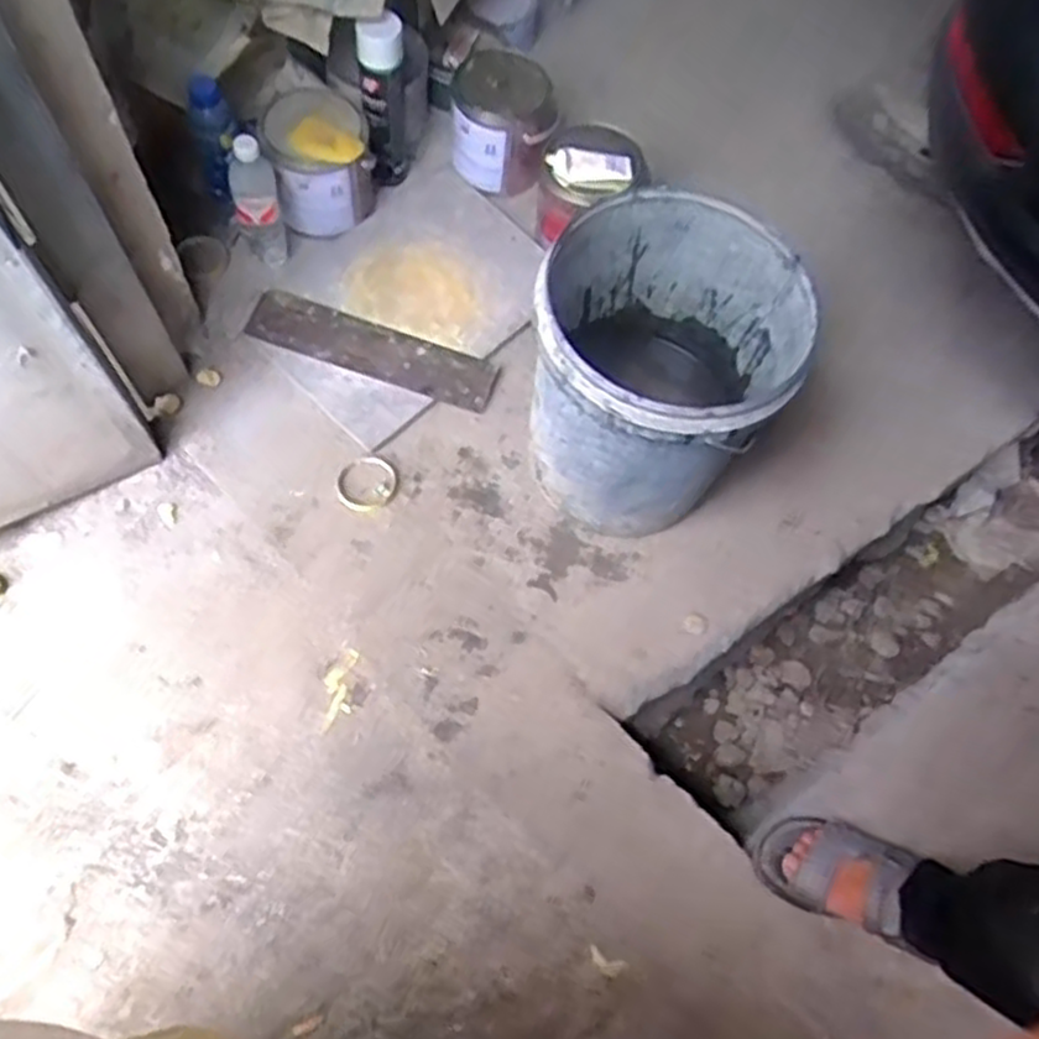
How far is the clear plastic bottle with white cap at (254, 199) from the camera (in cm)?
130.4
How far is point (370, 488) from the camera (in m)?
1.235
